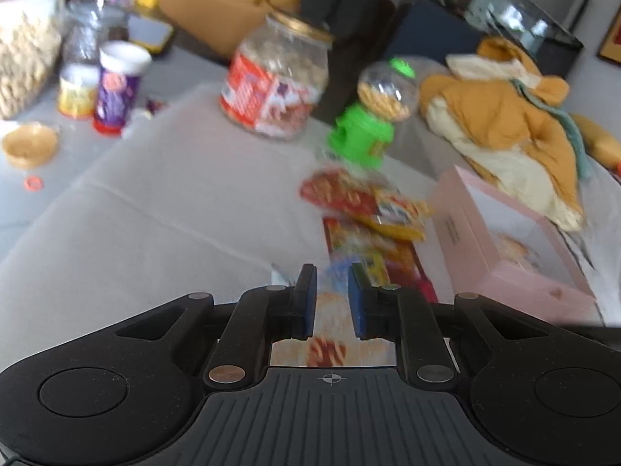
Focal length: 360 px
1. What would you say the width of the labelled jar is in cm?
11.7 cm
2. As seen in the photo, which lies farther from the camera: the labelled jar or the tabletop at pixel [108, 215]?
the labelled jar
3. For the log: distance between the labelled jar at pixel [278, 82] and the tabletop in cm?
23.6 cm
